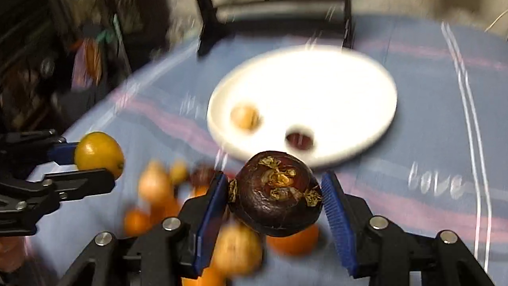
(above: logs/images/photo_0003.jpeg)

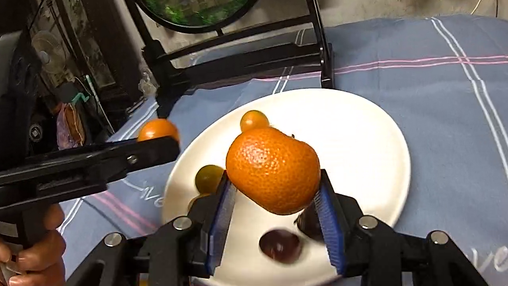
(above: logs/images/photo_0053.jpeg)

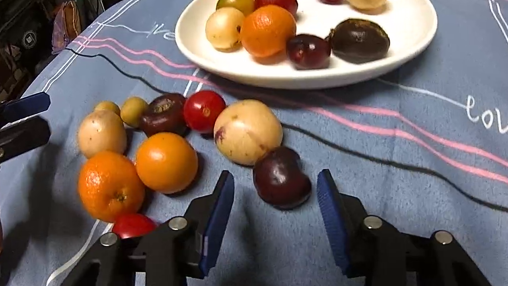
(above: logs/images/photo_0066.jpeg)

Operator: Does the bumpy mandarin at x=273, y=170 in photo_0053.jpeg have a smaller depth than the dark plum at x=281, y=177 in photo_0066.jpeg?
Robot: Yes
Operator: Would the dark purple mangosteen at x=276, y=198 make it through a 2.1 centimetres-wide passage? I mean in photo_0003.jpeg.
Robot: No
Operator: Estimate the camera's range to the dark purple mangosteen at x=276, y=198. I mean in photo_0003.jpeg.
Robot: 10.9 centimetres
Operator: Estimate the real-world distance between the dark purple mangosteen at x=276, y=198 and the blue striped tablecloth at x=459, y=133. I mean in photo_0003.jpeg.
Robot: 26.7 centimetres
